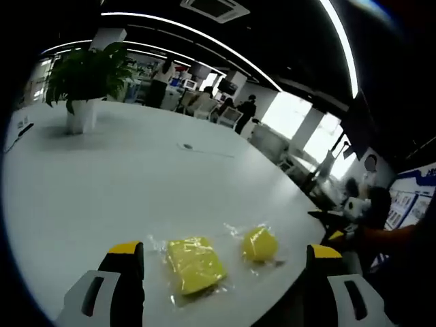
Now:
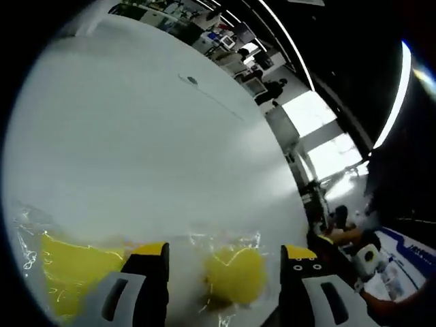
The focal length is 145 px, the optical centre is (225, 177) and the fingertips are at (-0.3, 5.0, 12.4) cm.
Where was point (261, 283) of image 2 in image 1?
[279, 246]
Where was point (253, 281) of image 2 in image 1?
[271, 245]
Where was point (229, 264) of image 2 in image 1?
[254, 239]
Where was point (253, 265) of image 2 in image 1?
[269, 237]
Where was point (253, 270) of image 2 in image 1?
[270, 240]
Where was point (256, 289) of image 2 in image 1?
[275, 250]
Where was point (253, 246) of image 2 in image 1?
[267, 228]
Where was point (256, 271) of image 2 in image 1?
[273, 240]
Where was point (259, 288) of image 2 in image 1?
[277, 249]
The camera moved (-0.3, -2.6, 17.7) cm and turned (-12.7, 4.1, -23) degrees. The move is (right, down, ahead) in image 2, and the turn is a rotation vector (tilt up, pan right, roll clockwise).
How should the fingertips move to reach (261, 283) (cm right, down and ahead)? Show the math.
Match in image 1: (279, 246)
Lens distortion: too large to triangulate
Depth ≈ 14.3 cm
Right of the camera ≈ 4.5 cm
Down from the camera ≈ 13.3 cm
From the fingertips = (right, down, depth) − fingertips = (4.5, 13.3, 14.3) − (-0.3, 5.0, 12.4) = (4.8, 8.3, 1.9) cm
If I closed now, would that point be between the fingertips? no
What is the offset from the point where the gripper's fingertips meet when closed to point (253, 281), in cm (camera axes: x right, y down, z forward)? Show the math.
Match in image 1: (271, 245)
Lens distortion: too large to triangulate
Depth ≈ 13.6 cm
Right of the camera ≈ 3.2 cm
Down from the camera ≈ 12.1 cm
From the fingertips = (right, down, depth) − fingertips = (3.2, 12.1, 13.6) − (-0.3, 5.0, 12.4) = (3.5, 7.1, 1.2) cm
If I closed now, would that point be between the fingertips? no
